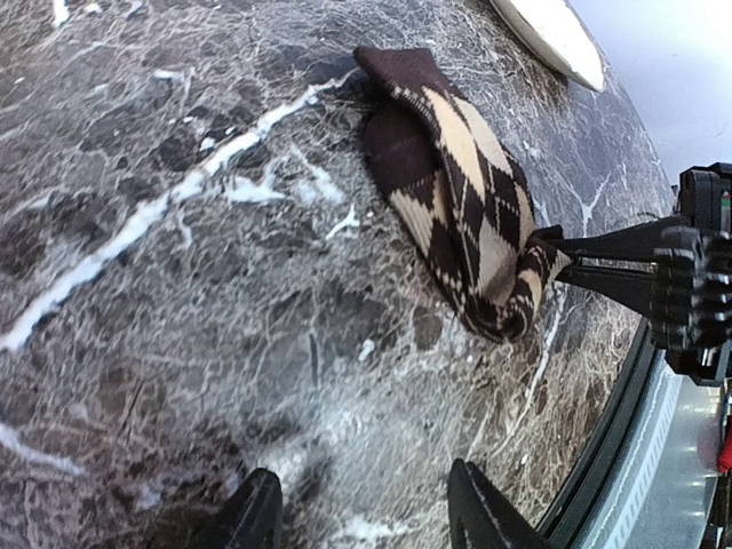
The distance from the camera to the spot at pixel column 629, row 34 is 17.9 inches.
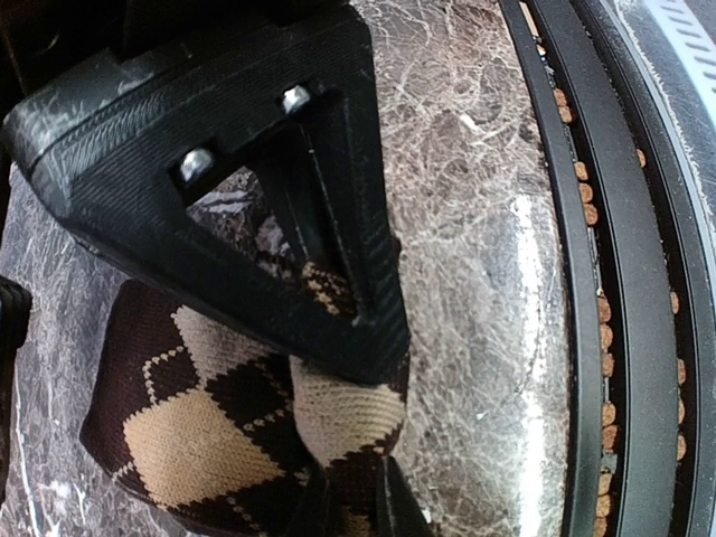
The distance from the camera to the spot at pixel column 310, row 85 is 2.6 inches.
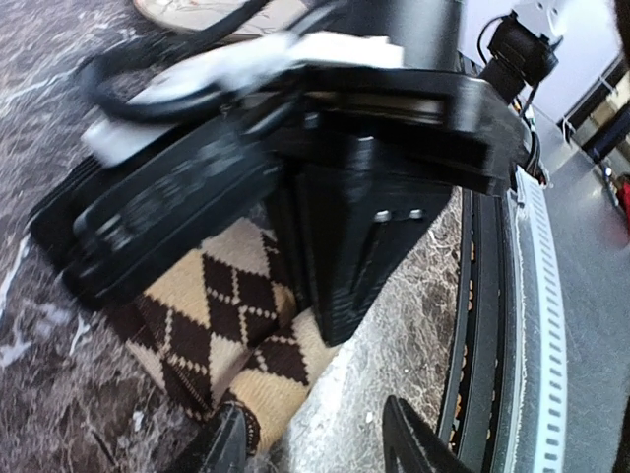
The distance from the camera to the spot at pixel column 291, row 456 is 4.9 inches.
